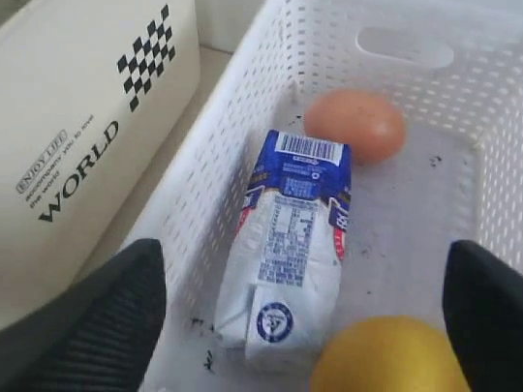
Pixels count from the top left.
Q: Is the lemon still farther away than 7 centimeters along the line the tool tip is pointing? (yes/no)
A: No
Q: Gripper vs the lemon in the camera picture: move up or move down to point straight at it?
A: down
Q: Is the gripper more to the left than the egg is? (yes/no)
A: Yes
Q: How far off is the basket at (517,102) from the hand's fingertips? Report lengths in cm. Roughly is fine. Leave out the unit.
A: 18
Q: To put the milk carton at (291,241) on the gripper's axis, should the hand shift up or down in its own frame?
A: down
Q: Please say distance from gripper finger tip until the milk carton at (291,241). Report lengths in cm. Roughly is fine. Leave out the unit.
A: 8
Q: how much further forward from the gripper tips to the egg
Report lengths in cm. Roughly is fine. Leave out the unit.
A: 15
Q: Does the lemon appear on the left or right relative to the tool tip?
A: right
